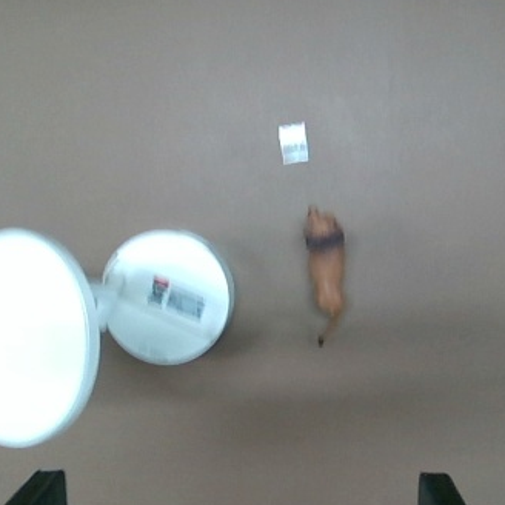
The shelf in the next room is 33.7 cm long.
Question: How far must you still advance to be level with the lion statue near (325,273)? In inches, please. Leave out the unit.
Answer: 14

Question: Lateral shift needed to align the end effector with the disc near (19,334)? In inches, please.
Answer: left by 5

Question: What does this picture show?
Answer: A white lamp-like object with two round parts, a small tan animal figurine with a dark band, and a small pale label lie on a plain greyish-brown surface.

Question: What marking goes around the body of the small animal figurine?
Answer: A dark band

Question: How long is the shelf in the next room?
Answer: The shelf in the next room is 33.7 cm long.

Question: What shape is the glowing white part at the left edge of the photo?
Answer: Round

